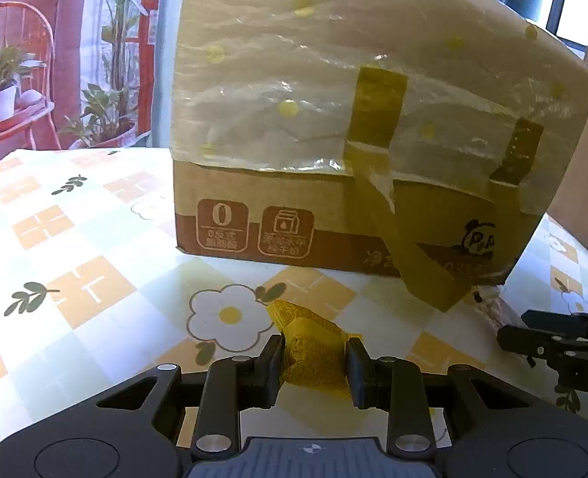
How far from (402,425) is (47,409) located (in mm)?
178

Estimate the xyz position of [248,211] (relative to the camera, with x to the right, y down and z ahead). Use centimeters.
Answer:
(-3.1, -1.8, 22.4)

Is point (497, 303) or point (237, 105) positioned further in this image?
point (497, 303)

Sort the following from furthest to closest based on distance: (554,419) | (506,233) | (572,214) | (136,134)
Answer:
(136,134), (572,214), (506,233), (554,419)

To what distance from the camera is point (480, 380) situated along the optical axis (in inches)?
3.08

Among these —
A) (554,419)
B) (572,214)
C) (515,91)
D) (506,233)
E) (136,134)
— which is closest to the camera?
(554,419)

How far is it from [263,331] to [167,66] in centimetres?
150.9

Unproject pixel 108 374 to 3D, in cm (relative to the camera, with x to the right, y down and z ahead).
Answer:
(-10.7, 7.4, 15.9)

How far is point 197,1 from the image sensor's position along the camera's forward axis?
0.14m

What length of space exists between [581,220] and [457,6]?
0.53 meters

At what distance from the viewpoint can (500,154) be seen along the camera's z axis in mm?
195

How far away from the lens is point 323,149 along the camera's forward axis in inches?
7.64

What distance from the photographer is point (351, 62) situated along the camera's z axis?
16.4cm

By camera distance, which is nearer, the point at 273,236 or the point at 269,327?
the point at 269,327

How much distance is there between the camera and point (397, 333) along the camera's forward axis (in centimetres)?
22.0

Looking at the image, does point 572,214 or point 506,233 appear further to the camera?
point 572,214

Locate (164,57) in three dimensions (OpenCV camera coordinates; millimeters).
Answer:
(-594, -825, 1291)

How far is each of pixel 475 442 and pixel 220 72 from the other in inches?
7.59

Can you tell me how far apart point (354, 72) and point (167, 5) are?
149.1 centimetres

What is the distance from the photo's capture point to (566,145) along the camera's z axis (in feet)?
0.62

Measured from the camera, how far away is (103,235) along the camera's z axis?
0.25m

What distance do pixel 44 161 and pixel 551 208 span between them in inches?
33.28

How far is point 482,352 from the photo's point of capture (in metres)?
0.21
